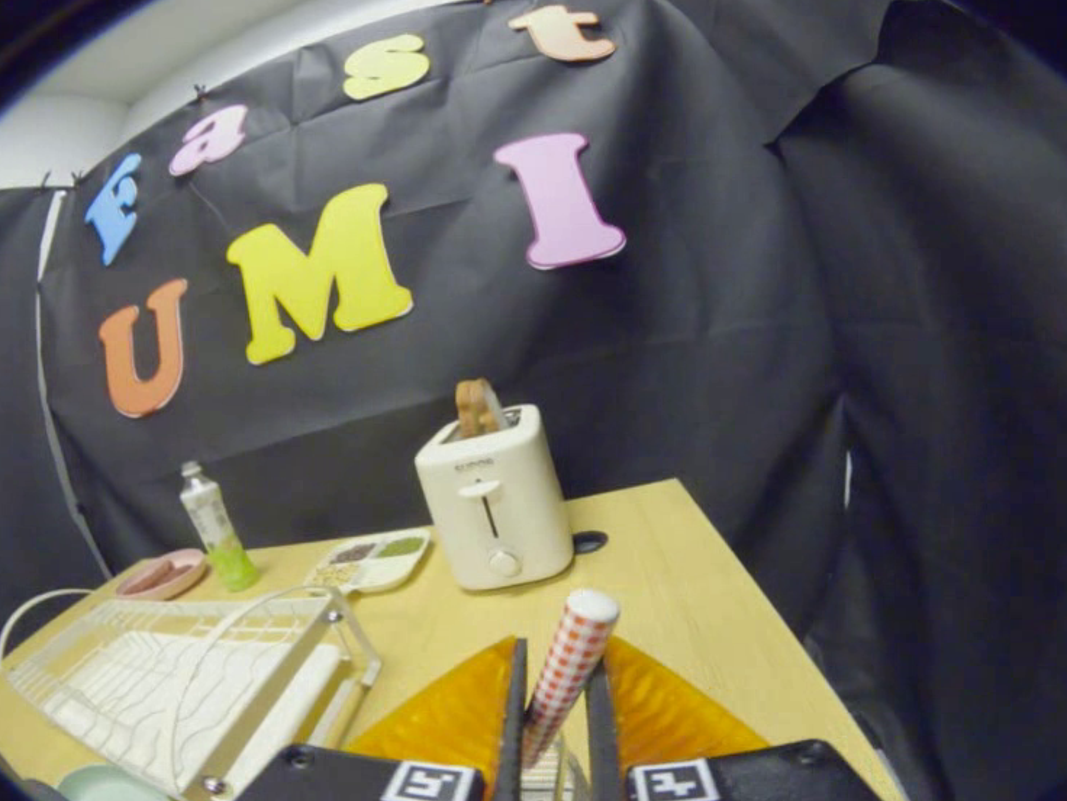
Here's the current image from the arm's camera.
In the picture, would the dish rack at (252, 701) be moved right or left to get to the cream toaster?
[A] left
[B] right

B

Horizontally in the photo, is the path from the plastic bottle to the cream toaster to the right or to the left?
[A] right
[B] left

A

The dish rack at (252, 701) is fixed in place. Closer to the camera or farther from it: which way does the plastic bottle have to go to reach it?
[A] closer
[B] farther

A

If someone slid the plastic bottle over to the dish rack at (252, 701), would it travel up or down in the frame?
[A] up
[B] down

B

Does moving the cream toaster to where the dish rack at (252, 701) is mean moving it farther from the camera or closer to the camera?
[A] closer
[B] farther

A

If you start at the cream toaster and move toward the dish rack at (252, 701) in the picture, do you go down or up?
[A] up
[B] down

B

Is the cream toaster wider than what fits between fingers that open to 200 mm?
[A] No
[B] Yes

A

